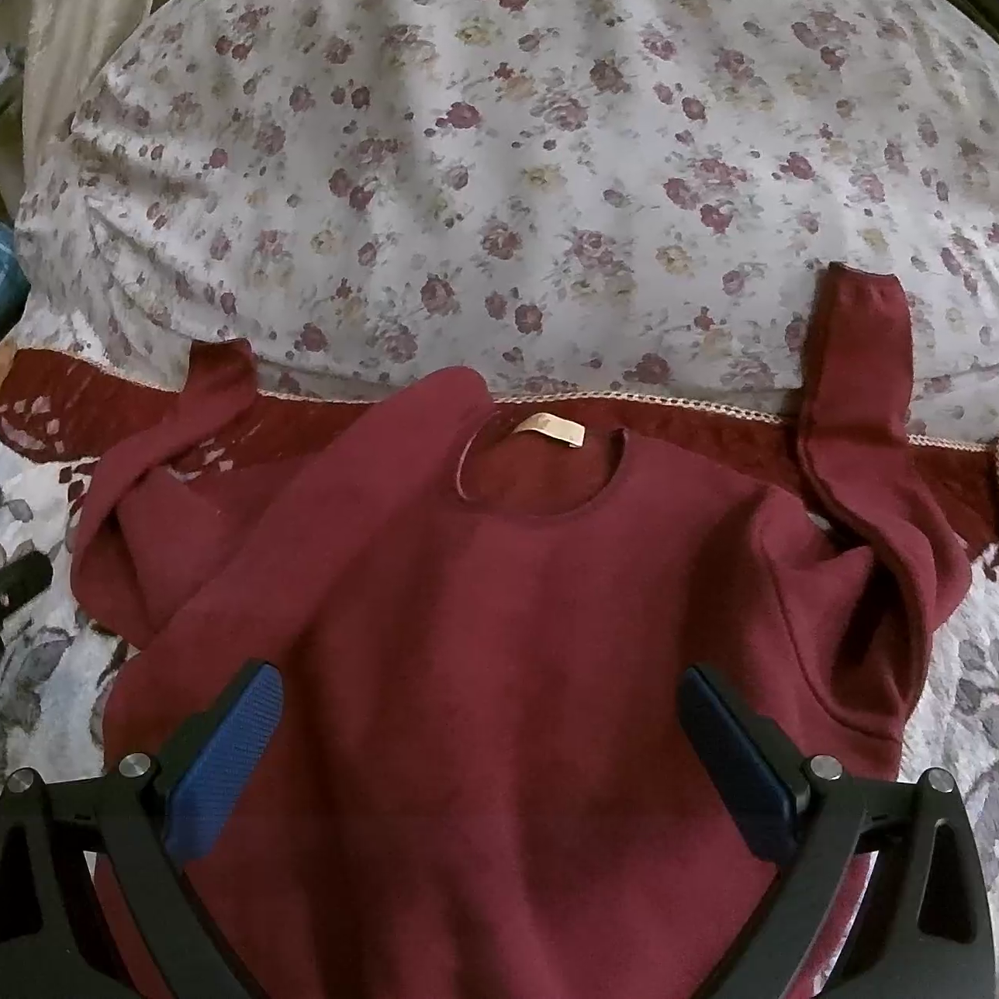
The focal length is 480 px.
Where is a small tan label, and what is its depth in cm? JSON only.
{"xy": [563, 430], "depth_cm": 27.9}
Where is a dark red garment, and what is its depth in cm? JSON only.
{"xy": [477, 804], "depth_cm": 13.5}
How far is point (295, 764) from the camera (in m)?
0.151
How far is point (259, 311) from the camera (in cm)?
34.1
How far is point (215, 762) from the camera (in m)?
0.071
